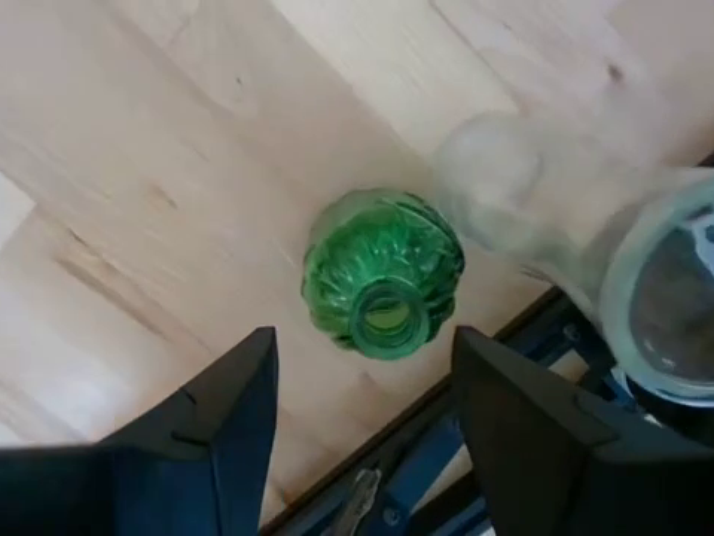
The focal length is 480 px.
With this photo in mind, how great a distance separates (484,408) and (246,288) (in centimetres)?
15.9

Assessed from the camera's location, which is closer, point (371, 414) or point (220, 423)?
point (220, 423)

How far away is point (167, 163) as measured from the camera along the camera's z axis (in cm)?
21.6

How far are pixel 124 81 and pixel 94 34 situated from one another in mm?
22

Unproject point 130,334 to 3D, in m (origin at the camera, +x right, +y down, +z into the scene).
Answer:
(-0.117, 0.034, 0.242)

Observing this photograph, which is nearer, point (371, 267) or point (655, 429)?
point (655, 429)

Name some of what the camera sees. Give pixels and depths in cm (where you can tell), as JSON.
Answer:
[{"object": "green vase", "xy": [383, 291], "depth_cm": 16.4}, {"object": "clear vase", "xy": [701, 283]}]

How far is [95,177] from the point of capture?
0.22 metres

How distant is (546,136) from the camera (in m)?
0.21

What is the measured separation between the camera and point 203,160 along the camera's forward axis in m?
0.21

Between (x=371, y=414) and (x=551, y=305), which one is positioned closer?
(x=551, y=305)

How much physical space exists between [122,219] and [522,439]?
0.671ft

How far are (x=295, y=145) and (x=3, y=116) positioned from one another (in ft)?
0.44

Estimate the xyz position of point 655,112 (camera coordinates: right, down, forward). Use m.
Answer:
(0.125, -0.066, 0.210)

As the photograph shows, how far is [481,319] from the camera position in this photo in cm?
23.9

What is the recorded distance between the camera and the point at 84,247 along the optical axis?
0.23 m

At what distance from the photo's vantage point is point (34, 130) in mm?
211

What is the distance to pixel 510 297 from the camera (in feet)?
0.77
